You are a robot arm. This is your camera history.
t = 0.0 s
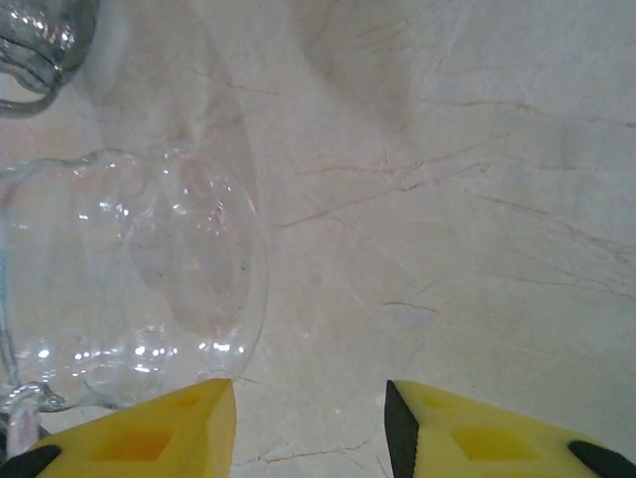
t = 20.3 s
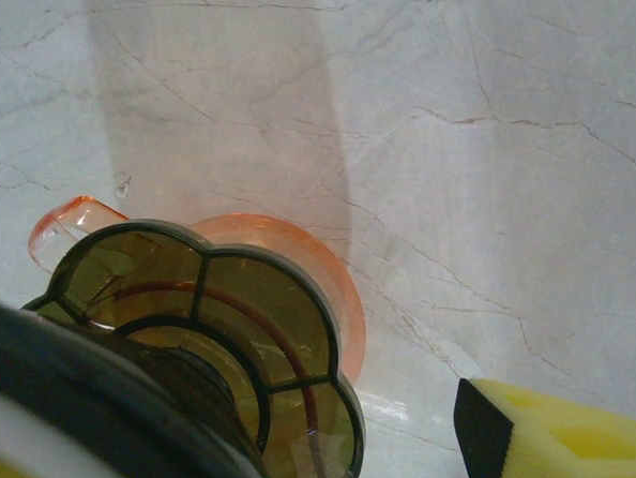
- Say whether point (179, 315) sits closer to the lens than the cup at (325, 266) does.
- Yes.
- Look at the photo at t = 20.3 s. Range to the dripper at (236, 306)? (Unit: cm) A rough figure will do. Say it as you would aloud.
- Ten centimetres.
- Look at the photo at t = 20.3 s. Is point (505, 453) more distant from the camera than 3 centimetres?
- Yes.
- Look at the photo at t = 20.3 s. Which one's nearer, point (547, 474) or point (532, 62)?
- Point (547, 474).
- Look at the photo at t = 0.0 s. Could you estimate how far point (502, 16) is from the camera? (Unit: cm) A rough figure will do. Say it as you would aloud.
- Eleven centimetres.
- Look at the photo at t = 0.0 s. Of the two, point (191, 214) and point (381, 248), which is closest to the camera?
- Point (381, 248).
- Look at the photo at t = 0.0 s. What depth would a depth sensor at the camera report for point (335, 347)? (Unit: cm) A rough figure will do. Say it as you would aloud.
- Fourteen centimetres.
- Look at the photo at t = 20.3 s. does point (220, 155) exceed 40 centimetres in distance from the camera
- No.
